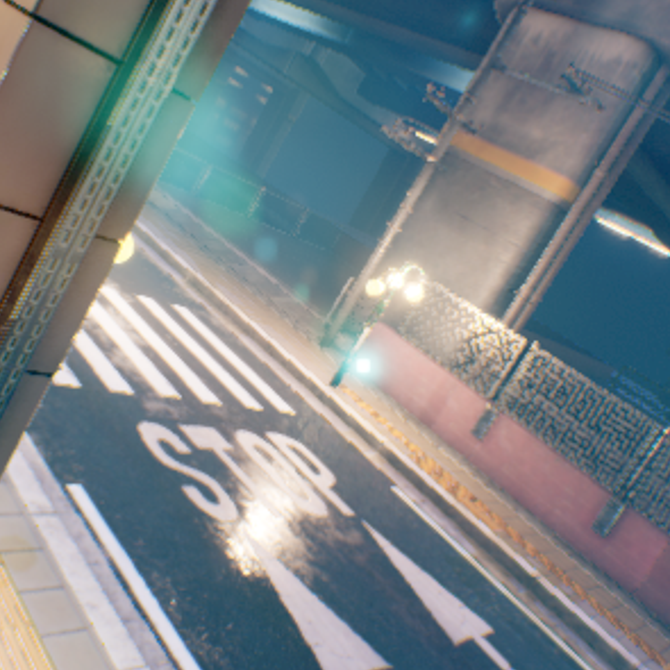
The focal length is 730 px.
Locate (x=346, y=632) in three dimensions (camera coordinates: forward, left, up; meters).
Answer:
(6.53, -0.07, -2.53)

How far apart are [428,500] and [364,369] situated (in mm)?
3919

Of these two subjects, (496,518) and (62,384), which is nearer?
(62,384)

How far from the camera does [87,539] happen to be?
5.61m

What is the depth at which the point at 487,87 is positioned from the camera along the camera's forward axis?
15.0m

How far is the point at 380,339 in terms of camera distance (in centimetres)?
1384

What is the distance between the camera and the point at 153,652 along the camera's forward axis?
4978 mm

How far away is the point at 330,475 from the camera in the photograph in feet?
31.0

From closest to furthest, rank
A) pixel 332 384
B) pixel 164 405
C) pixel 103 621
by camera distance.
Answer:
1. pixel 103 621
2. pixel 164 405
3. pixel 332 384

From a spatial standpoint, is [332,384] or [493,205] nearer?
[332,384]

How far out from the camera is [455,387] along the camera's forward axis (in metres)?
12.8

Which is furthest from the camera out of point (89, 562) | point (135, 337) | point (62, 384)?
point (135, 337)

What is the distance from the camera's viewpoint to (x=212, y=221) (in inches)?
804

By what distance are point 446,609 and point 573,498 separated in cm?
427

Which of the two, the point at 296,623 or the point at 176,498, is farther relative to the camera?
the point at 176,498

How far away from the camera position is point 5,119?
205 cm

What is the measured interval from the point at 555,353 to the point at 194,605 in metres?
33.7

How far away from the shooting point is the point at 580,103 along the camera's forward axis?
1206 centimetres

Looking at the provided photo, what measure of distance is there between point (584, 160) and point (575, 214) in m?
1.30

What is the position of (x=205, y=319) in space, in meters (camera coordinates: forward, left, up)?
(12.71, 2.32, 0.33)

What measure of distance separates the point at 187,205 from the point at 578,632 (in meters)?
15.4

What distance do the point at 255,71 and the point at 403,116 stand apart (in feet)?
69.5

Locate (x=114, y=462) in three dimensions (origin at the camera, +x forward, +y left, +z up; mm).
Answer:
(6837, 2095, -1169)
